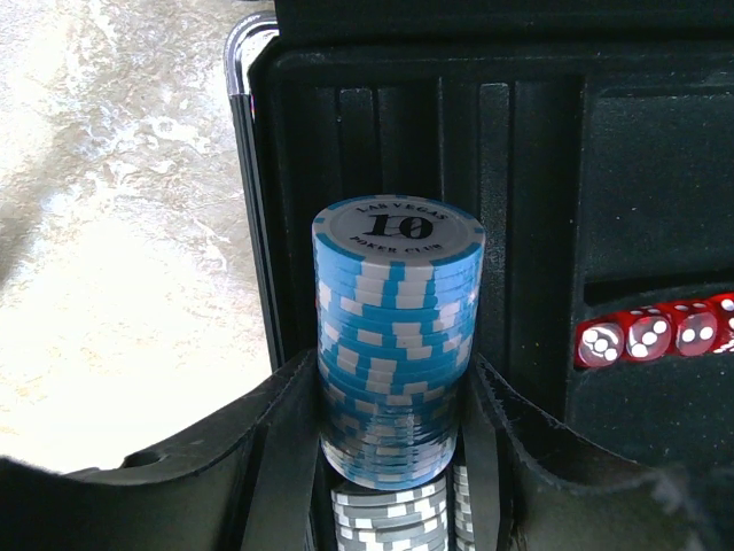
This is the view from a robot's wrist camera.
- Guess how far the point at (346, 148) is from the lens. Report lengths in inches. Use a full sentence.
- Measured from the camera, the point at (346, 148) is 6.0 inches away.
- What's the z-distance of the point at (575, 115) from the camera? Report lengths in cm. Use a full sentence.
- From the viewpoint of this photo, the point at (575, 115) is 14.1 centimeters away.
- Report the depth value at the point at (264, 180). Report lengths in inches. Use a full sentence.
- From the viewpoint of this photo, the point at (264, 180) is 5.2 inches away.
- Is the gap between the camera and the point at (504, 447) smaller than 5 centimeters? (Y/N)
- N
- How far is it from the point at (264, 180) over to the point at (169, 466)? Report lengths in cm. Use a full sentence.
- The point at (169, 466) lies at a distance from the point at (264, 180) of about 8.0 centimeters.
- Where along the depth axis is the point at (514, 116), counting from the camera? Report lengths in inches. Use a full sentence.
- The depth of the point at (514, 116) is 5.9 inches.
